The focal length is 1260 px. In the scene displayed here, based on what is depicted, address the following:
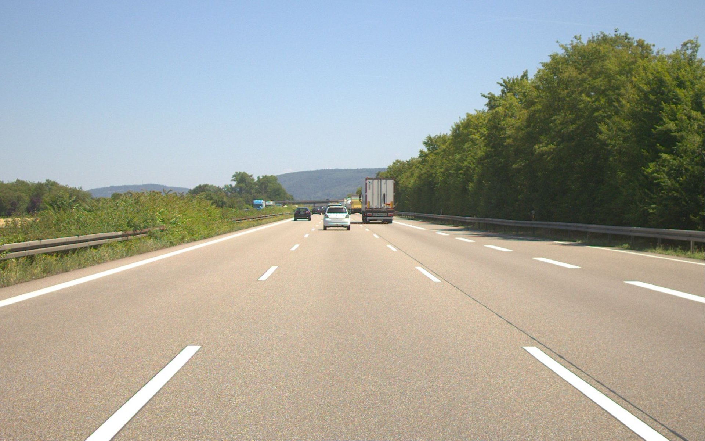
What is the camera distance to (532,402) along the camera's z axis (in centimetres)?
993

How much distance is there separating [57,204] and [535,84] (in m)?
36.1

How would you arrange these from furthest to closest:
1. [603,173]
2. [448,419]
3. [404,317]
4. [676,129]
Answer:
[603,173] > [676,129] > [404,317] > [448,419]

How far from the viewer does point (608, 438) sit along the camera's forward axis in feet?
27.2

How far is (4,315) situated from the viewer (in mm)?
17276

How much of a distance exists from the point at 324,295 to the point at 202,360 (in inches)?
345

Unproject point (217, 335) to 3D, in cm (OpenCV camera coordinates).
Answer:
(-155, 139, 1478)

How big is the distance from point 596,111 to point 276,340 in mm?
43827

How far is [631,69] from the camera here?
5554 cm

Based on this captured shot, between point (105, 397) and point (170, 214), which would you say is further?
point (170, 214)

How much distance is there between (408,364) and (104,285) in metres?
12.6

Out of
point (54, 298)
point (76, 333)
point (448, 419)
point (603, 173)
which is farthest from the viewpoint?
point (603, 173)

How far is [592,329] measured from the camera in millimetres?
15719

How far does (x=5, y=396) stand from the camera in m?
10.1

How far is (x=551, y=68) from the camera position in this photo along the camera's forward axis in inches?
2706

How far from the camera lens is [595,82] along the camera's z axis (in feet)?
185

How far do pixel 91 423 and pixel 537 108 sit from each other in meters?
60.3

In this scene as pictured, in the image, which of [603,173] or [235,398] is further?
[603,173]

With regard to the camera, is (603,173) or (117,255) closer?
(117,255)

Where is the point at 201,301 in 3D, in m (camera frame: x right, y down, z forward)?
(-2.34, 1.33, 19.71)

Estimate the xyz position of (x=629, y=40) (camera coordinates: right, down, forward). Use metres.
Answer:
(12.63, -7.88, 56.95)

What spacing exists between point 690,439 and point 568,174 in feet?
193

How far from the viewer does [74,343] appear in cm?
1380
